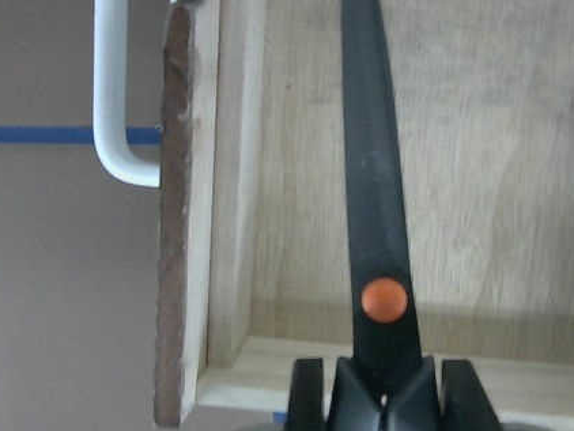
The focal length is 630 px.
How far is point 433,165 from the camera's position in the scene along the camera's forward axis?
0.257 m

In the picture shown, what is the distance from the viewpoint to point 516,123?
25.2 centimetres

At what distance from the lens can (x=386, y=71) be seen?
14.6 cm

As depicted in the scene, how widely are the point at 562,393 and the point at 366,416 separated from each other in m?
0.146

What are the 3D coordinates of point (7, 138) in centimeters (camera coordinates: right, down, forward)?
(-16.1, -4.5, 37.7)

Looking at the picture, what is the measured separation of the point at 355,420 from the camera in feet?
0.461

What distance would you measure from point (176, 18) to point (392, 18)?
0.095m

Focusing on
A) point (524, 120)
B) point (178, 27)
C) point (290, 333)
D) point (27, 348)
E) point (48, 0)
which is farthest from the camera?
point (27, 348)

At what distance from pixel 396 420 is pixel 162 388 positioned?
0.103m

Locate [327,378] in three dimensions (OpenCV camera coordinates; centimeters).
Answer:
(1.2, 4.7, 18.0)

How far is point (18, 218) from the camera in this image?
38.5cm

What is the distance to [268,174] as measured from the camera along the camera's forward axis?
0.261 meters

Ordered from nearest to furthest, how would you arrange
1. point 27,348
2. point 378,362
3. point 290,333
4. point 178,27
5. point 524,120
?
point 378,362, point 178,27, point 524,120, point 290,333, point 27,348

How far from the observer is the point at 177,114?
197 millimetres

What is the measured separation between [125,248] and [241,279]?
0.154 meters

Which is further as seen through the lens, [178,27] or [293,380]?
[178,27]

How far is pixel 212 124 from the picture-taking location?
215 millimetres

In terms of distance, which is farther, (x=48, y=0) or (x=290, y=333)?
(x=48, y=0)

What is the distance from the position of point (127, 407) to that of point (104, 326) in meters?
0.053

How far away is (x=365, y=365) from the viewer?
142mm

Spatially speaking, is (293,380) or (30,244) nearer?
(293,380)

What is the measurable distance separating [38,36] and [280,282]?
216mm

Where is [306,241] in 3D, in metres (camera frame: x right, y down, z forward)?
(0.008, 0.011, 0.266)
